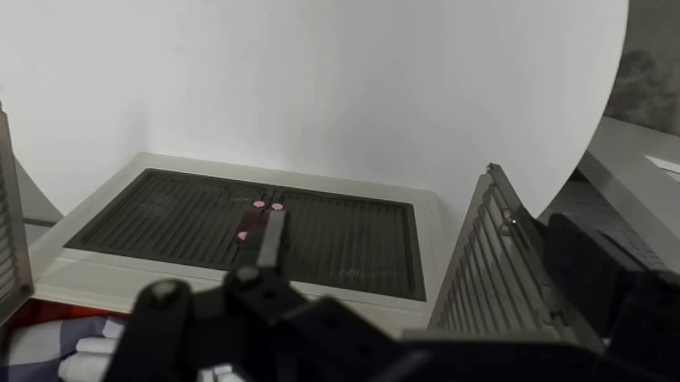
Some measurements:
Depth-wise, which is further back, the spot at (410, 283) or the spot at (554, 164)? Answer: spot at (554, 164)
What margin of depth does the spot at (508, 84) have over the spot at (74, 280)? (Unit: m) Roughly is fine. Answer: 0.17
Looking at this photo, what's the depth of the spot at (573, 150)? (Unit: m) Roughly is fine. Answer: 0.66
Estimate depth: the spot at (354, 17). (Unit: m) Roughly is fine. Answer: 0.60
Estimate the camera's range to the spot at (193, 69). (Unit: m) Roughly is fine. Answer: 0.66
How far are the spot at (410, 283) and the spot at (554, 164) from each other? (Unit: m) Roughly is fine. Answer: 0.32
